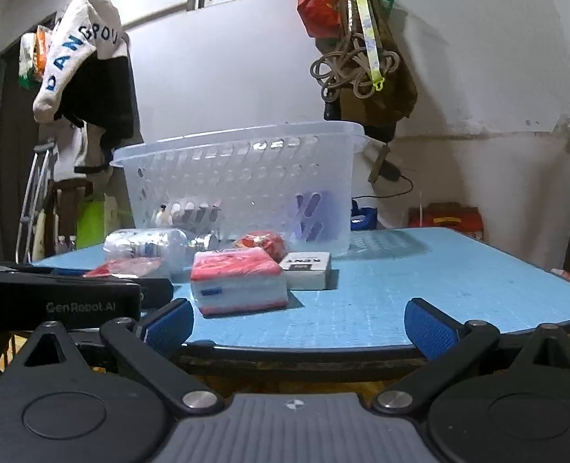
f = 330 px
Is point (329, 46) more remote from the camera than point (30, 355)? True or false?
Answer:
true
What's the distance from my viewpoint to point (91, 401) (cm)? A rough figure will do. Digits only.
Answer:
5
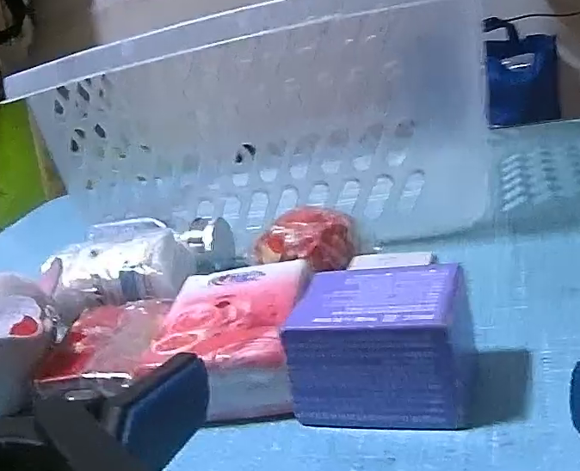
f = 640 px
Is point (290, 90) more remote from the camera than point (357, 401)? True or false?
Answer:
true
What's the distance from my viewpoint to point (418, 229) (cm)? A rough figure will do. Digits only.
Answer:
31
